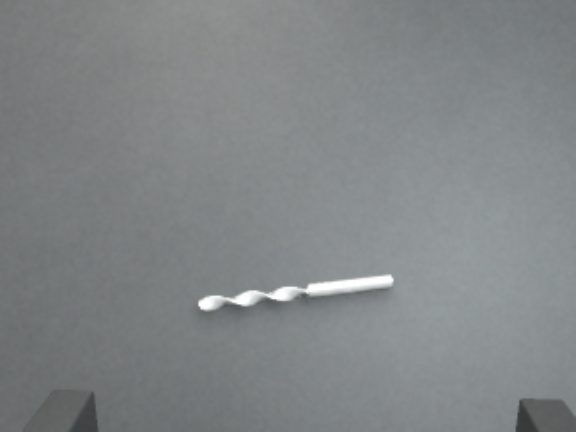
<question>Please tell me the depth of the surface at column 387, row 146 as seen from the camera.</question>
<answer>Roughly 194mm.</answer>
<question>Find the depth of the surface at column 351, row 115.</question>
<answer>Roughly 198mm.</answer>
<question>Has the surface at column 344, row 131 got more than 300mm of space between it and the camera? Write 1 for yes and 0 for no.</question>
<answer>0</answer>
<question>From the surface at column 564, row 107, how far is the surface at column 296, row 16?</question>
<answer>My estimate is 101mm.</answer>
